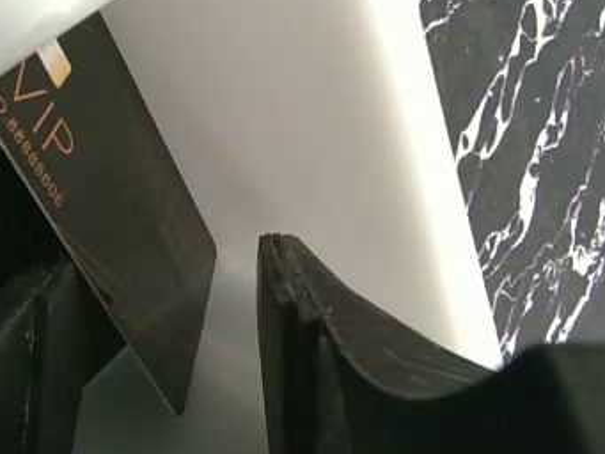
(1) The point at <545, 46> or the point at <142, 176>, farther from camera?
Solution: point at <545, 46>
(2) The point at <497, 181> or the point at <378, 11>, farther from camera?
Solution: point at <497, 181>
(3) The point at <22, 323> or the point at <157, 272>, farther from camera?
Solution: point at <157, 272>
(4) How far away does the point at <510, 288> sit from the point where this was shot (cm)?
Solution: 33.1
